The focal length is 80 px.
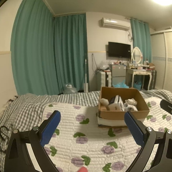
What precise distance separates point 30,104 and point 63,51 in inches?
78.68

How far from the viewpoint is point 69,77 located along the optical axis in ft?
7.564

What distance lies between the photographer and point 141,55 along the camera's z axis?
2.025 m

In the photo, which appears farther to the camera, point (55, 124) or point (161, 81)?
point (161, 81)

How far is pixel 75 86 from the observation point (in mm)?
2393

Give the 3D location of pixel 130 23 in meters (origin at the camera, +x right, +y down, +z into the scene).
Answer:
(1.300, -1.943, 1.695)

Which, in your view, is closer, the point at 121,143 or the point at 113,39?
the point at 121,143

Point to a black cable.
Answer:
(1, 133)

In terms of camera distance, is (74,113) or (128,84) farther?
(128,84)

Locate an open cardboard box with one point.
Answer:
[123,113]

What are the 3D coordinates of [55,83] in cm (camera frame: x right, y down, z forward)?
(-82.1, -7.2, 206.5)

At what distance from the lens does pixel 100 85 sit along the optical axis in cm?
201.4

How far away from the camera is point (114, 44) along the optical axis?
1.965m

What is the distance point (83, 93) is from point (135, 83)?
6.520 ft

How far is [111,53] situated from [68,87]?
147.3 centimetres

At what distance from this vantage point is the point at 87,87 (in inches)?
89.69

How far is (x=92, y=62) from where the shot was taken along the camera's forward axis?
2184 mm

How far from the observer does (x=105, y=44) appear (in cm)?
203.2

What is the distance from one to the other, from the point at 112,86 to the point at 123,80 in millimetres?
352

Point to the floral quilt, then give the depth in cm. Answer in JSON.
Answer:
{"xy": [86, 138], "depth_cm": 29.2}
